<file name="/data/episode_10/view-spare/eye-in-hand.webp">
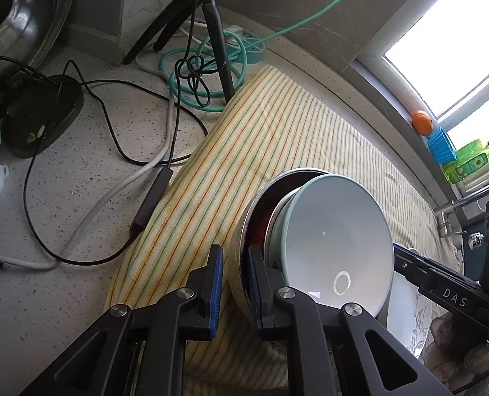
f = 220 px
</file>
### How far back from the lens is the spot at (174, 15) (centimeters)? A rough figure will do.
18 cm

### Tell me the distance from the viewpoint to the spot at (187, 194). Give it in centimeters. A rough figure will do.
19 cm

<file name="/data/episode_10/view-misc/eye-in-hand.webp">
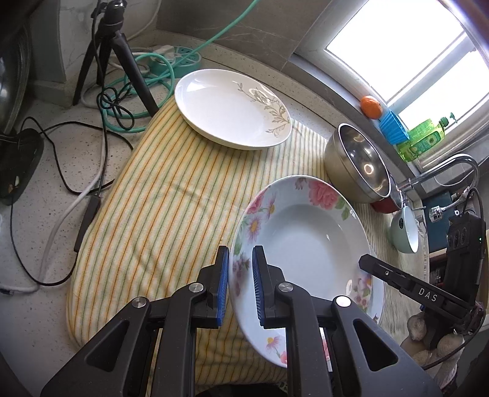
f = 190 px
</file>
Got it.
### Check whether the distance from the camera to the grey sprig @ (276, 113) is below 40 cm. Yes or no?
yes

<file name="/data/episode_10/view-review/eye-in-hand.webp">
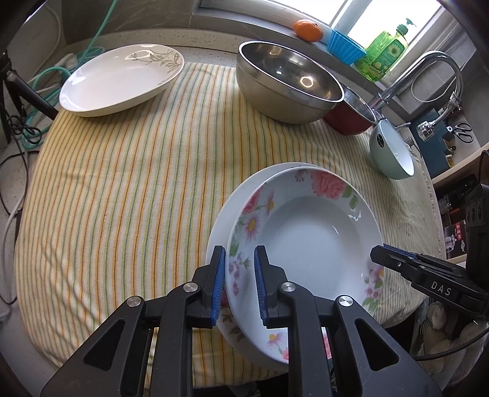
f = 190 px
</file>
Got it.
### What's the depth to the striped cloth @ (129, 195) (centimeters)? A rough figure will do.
15 cm

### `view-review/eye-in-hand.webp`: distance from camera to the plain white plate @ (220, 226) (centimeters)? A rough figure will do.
13 cm

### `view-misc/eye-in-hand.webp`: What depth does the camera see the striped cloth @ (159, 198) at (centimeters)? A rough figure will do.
18 cm

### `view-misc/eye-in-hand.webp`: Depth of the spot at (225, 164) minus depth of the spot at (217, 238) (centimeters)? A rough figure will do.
3 cm

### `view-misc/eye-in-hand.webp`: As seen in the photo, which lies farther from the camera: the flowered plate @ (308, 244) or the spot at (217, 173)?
the spot at (217, 173)

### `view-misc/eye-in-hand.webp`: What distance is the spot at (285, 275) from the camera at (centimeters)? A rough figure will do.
16 cm

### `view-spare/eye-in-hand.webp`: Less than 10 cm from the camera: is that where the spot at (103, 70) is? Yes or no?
no

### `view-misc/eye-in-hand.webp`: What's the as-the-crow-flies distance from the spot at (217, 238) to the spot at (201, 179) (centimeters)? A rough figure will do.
7 cm

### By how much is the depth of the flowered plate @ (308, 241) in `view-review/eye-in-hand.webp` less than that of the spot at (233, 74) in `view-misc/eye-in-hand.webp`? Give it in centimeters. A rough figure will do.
10 cm

